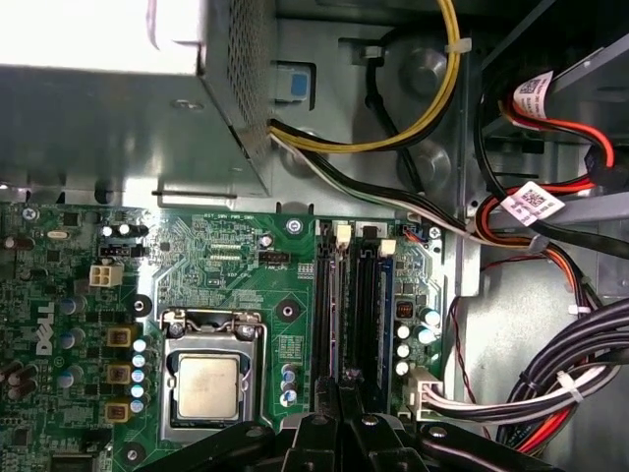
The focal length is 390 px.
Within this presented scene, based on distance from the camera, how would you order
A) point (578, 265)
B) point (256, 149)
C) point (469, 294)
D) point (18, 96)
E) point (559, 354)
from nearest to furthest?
point (18, 96) → point (256, 149) → point (559, 354) → point (578, 265) → point (469, 294)

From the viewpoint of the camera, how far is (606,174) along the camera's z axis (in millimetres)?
129

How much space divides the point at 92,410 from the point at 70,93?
181 millimetres

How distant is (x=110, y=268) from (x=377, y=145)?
5.42 inches

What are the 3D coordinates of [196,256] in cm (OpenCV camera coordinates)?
(-5.9, 0.8, 19.8)

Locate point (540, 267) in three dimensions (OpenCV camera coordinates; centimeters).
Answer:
(13.0, 1.5, 22.2)

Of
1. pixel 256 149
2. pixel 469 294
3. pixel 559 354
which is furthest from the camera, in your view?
pixel 469 294

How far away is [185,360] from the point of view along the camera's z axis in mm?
191

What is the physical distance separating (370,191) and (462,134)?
64 mm

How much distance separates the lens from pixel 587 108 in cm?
16.2

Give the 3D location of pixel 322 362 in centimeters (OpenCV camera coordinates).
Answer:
(0.5, 6.0, 19.3)

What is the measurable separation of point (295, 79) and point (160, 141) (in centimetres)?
13.3

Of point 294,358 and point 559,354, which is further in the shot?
point 294,358

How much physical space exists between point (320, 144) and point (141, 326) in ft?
0.415

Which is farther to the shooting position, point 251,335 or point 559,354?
point 251,335

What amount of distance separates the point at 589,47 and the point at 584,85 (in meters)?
0.014

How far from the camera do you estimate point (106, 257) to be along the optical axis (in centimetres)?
19.4

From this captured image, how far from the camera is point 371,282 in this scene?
188 millimetres

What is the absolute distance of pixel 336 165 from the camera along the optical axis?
21.0 cm

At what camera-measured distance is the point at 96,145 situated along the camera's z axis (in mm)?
106

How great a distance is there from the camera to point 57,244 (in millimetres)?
195

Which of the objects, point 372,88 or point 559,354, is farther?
point 372,88

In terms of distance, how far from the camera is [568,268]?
0.172 metres
